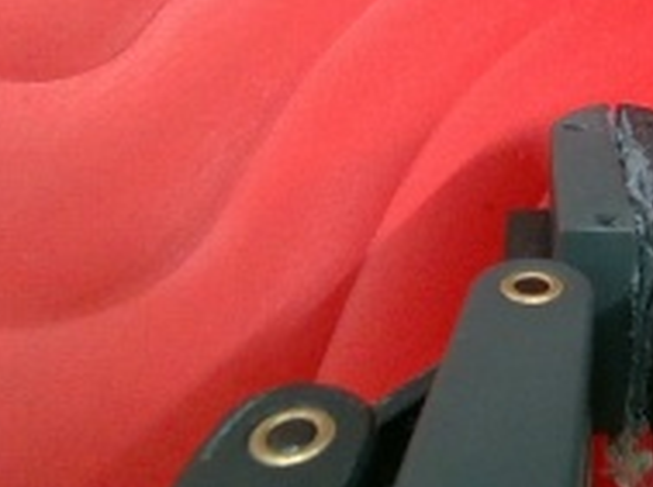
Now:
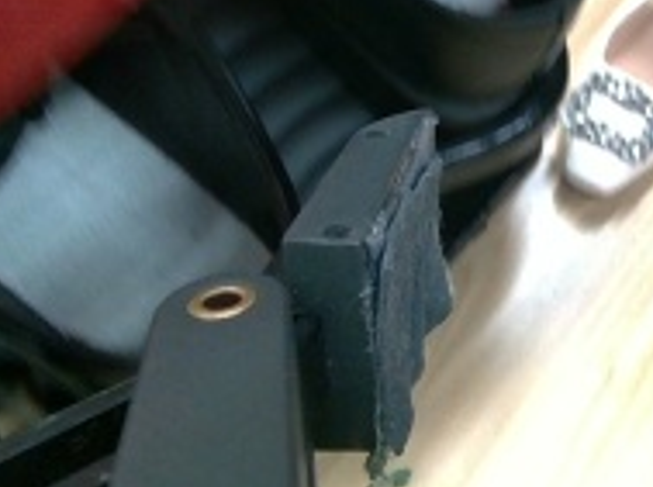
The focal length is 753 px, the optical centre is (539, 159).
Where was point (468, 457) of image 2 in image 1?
out of view
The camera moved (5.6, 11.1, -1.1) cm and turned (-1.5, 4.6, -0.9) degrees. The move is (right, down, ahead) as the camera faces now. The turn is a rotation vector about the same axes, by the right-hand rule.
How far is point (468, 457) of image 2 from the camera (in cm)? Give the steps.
In image 1: out of view, so can't triangulate
Estimated depth ~ 35.4 cm
